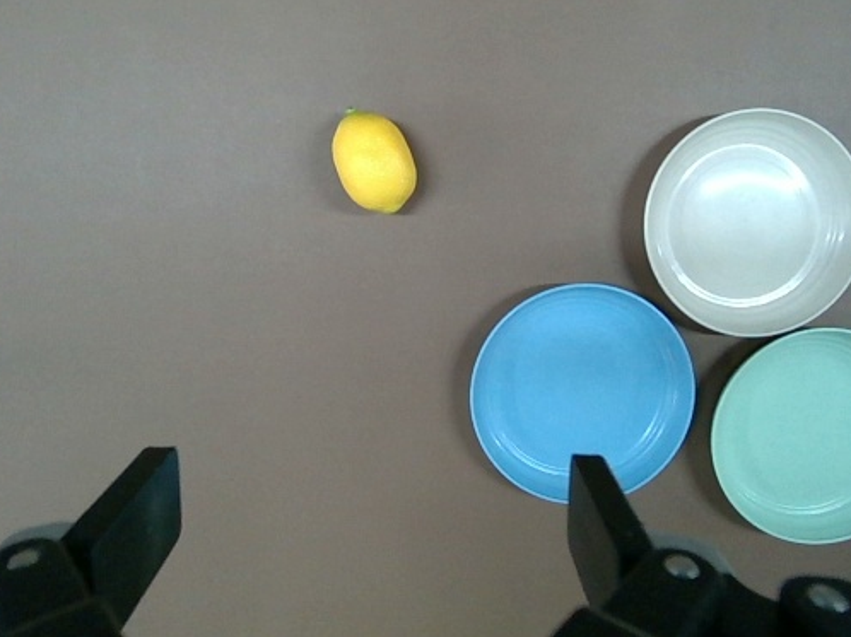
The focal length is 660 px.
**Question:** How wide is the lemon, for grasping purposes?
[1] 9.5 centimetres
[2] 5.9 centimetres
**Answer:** 2

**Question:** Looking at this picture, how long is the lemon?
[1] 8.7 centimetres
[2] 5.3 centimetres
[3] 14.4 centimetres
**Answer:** 1

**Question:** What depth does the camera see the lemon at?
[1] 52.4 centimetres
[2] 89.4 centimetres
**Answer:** 1

